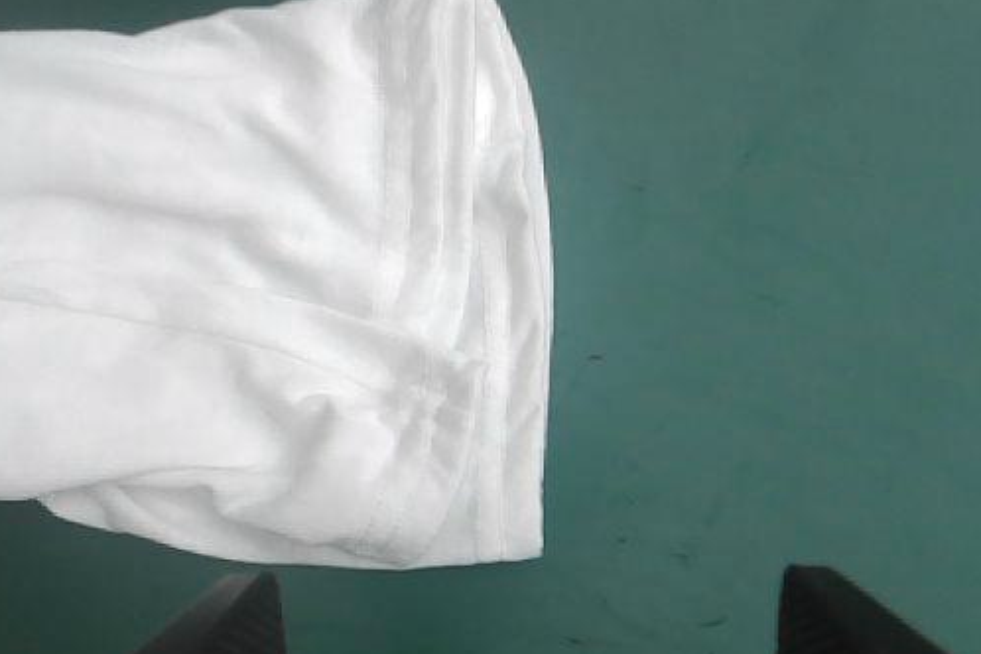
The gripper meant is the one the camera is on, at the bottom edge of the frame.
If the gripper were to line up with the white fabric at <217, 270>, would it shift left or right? left
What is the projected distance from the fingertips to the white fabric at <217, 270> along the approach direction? 182 mm
